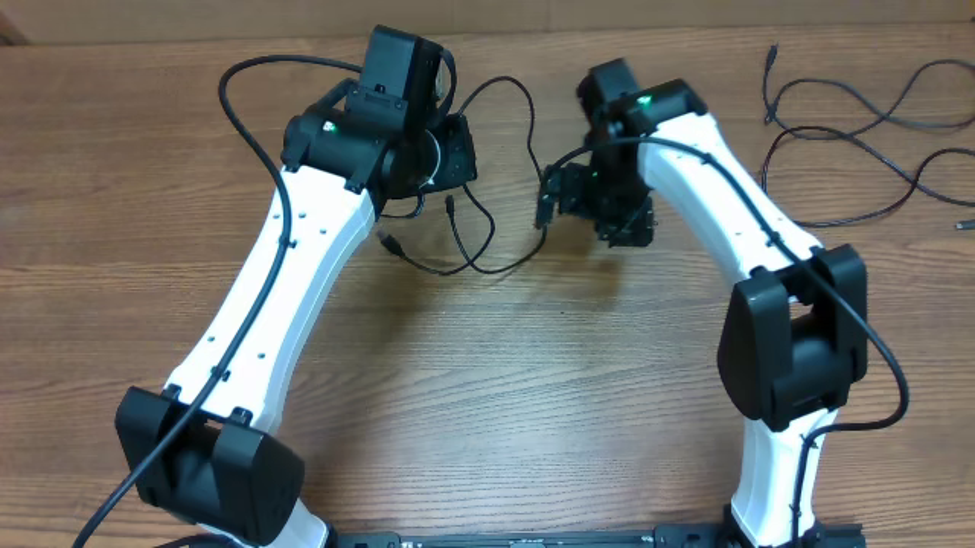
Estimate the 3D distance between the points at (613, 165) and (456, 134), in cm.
15.3
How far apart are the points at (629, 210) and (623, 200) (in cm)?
5.5
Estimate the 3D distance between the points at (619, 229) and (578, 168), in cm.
8.5
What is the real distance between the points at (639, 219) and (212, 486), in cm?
52.9
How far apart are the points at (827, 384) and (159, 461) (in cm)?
46.6
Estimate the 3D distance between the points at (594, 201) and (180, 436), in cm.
47.9
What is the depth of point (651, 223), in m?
0.820
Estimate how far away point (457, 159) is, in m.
0.660
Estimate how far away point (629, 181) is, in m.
0.709
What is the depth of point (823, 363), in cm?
51.4
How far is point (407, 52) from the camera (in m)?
0.535
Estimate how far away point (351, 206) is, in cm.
47.5
